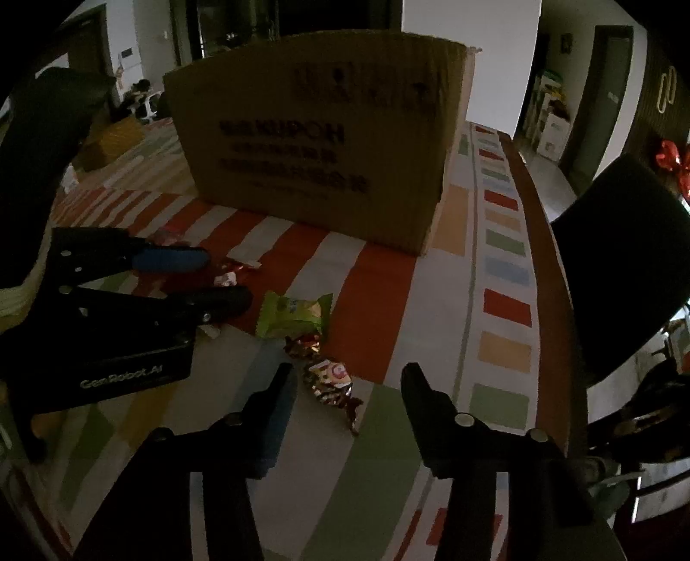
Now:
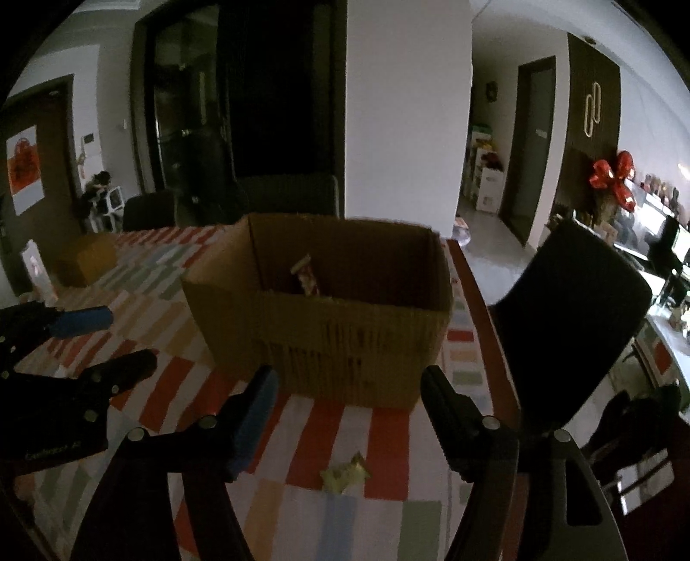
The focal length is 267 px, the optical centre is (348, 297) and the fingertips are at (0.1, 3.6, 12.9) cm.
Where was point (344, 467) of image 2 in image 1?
[294, 301]
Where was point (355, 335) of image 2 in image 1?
[331, 80]
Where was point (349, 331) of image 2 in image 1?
[324, 74]
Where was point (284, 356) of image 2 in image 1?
[253, 141]
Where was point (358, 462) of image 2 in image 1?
[318, 304]
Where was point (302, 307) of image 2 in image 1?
[271, 51]
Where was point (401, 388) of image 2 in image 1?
[404, 192]
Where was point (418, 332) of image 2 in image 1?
[418, 60]
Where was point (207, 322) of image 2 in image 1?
[184, 129]
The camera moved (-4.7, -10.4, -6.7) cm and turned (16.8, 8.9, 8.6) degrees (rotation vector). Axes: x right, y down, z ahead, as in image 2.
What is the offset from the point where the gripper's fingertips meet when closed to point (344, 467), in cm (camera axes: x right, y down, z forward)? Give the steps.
In image 1: (294, 301)
Lens distortion: significant, but it mostly cancels in the depth
Corrected for the turn = (294, 301) rotated by (-16.8, -8.9, -8.6) degrees = (252, 396)
Shift in x = 252 - 344 = -92 px
Pixels from centre = 252 - 348 = -96 px
Depth = (focal length · move right - pixels from centre · move ahead) / shift = (267 · (-4.7) - (-96) · (-6.7)) / (-92) = (-1254.9 - 643.2) / (-92) = -1898.1 / (-92) = 20.6 cm
Right of the camera ≈ -0.4 cm
Down from the camera ≈ 15.4 cm
Offset = (right, down, depth) - fingertips = (-0.4, 15.4, 20.6) - (0.1, 3.6, 12.9) = (-0.5, 11.8, 7.7) cm
Between the fingers? no
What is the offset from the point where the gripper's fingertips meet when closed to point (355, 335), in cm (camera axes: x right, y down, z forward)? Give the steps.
In image 1: (331, 80)
Lens distortion: too large to triangulate
Depth ≈ 19.8 cm
Right of the camera = (x - centre x) · depth / focal length = (355 - 348) · 19.8 / 267 = 0.5 cm
Down from the camera = (y - centre y) · depth / focal length = (335 - 297) · 19.8 / 267 = 2.8 cm
Offset = (right, down, depth) - fingertips = (0.5, 2.8, 19.8) - (0.1, 3.6, 12.9) = (0.4, -0.8, 6.9) cm
Between the fingers? no
